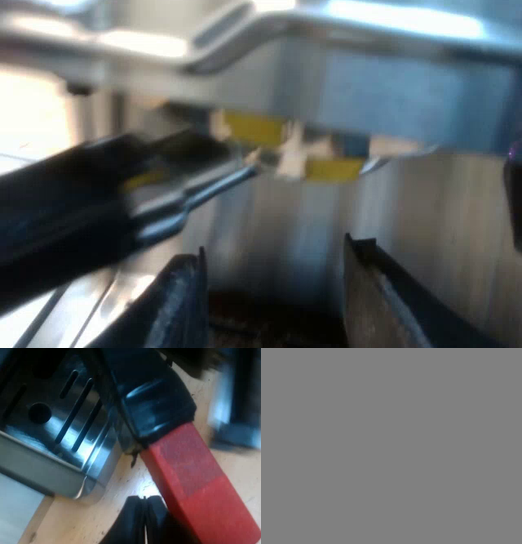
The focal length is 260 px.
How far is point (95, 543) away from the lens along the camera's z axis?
0.261m

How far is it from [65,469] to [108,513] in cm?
7.6

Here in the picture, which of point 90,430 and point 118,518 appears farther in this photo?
point 90,430

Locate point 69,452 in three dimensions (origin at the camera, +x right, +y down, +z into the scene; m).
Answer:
(-0.051, 0.006, 0.222)

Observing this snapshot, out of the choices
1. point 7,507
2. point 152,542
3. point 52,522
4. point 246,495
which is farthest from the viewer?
point 246,495

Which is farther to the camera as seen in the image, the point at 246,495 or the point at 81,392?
the point at 246,495

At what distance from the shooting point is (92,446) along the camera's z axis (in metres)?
0.226

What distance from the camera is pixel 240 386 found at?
0.373ft

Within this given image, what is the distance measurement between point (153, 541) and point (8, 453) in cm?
17.4

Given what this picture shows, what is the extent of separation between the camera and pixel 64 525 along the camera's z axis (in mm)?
261

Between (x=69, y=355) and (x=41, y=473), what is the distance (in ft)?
0.355

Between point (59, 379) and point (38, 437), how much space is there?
54 millimetres

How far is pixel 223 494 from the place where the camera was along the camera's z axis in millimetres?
91

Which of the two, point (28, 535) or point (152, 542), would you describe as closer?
point (152, 542)

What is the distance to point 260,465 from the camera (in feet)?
0.997

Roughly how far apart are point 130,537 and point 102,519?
0.194m

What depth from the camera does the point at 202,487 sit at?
0.299 feet

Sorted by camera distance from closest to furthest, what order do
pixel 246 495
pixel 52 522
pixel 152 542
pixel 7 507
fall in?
pixel 152 542
pixel 7 507
pixel 52 522
pixel 246 495

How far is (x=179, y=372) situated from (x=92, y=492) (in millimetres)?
182

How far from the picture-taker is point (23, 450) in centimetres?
22.1

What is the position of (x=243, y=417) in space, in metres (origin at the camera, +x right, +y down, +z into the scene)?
(0.048, -0.012, 0.112)

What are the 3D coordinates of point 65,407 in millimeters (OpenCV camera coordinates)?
(-56, -33, 230)

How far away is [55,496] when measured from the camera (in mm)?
266
